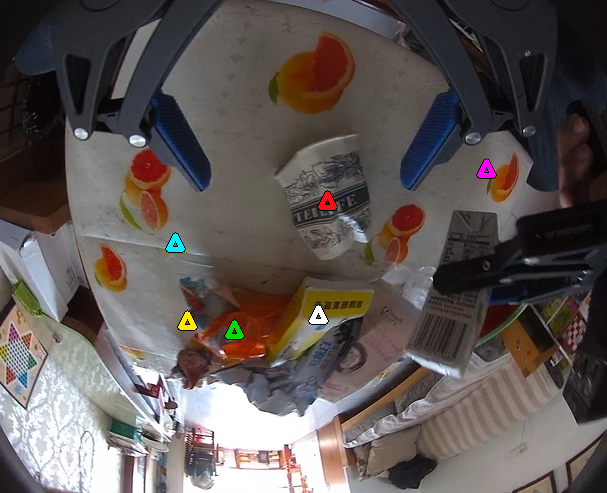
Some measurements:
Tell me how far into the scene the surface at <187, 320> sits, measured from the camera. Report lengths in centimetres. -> 26.0 centimetres
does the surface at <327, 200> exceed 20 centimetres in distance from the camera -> no
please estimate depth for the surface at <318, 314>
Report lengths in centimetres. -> 18.1 centimetres
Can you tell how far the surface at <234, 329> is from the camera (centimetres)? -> 19.0 centimetres
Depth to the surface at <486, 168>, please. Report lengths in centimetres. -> 18.3 centimetres
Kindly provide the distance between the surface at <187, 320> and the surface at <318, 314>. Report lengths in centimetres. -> 18.1 centimetres
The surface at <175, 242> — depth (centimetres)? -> 19.7 centimetres
